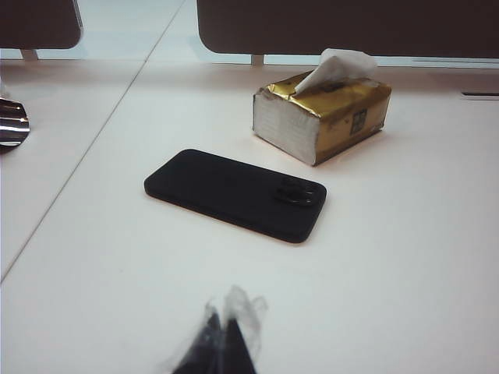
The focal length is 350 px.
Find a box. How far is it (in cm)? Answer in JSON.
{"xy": [314, 124], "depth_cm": 35.1}
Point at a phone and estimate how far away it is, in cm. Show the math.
Position in the image: (270, 202)
Opposite edges: (159, 169), (317, 216)
Size in pixels = √((317 - 159)² + (216 - 169)²) = 165 px
Physical size ≈ 16.1 cm
Depth = focal length · physical size / size in pixels = 350 · 16.1 / 165 = 34.2 cm
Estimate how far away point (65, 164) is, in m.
0.371
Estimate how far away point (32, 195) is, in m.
0.328
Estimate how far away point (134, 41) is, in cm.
73.7
